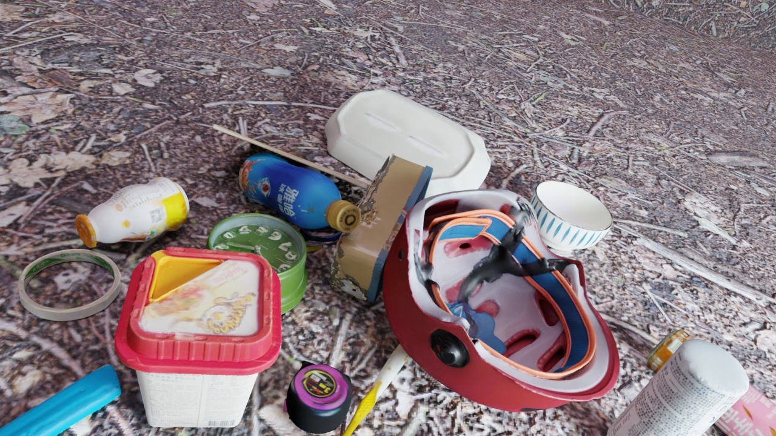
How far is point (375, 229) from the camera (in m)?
0.621
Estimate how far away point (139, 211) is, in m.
0.564
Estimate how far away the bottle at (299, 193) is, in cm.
63.4
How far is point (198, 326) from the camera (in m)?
0.394
